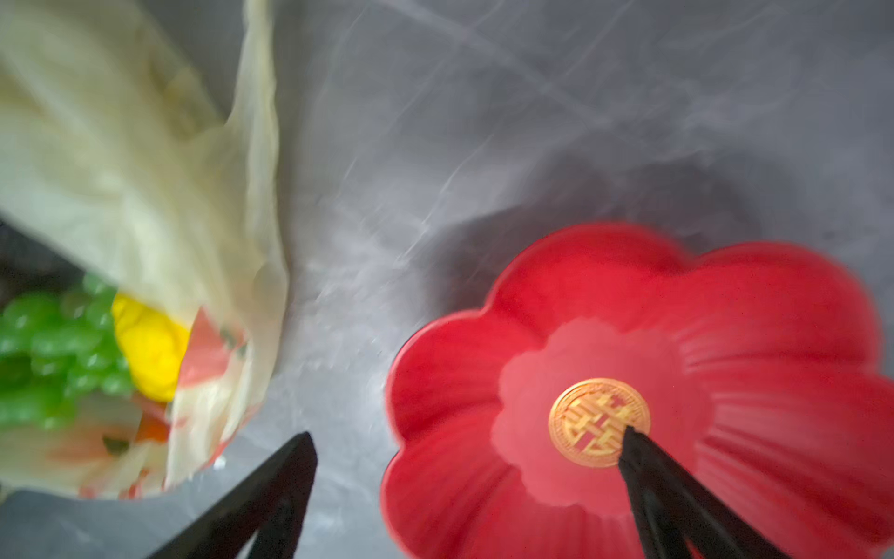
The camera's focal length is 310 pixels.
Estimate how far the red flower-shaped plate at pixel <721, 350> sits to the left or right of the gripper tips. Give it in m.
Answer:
From here, 0.143 m to the right.
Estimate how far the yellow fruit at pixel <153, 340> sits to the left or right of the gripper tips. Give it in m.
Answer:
From here, 0.163 m to the left.
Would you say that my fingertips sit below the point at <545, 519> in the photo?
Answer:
No.
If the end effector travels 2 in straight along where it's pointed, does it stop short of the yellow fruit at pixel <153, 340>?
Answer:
Yes.
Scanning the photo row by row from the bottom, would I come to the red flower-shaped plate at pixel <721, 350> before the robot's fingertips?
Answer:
No.
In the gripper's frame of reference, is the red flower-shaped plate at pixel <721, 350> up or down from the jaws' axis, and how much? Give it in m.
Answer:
You'd move 0.028 m down.
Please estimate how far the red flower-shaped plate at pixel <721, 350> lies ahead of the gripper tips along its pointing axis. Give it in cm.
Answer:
Roughly 7.3 cm.
